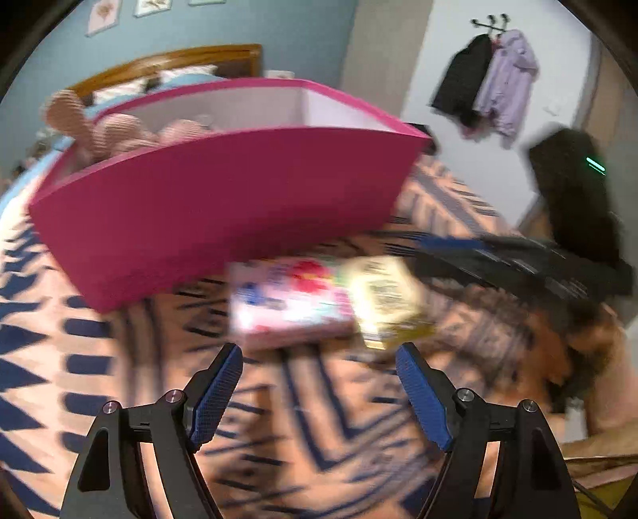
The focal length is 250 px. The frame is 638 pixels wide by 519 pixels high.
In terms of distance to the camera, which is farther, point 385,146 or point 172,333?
point 385,146

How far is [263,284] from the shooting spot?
0.475 feet

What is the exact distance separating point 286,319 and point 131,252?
105 millimetres

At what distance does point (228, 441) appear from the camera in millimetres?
106

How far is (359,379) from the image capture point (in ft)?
0.468

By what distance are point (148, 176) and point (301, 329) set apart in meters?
0.117

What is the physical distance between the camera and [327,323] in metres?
0.139

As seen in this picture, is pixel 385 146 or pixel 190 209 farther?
pixel 385 146

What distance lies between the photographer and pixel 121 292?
130mm

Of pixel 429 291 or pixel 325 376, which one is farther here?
pixel 429 291

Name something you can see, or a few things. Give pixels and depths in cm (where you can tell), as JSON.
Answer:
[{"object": "gold tissue pack", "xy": [388, 300], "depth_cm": 15.5}, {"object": "wooden headboard", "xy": [167, 64]}, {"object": "magenta box", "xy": [223, 199], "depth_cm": 13.0}, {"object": "pink flowered tissue pack", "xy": [287, 300], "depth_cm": 14.2}]

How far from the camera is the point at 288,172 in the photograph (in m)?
0.139

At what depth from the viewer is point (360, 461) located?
4.30 inches

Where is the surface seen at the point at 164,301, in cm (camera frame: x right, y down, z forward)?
(-11.2, 1.4, 14.9)

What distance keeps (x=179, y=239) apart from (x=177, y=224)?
0.040ft

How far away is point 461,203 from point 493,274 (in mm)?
238

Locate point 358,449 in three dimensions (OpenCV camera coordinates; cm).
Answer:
(2.1, 9.4, 11.4)

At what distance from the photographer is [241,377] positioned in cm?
13.2
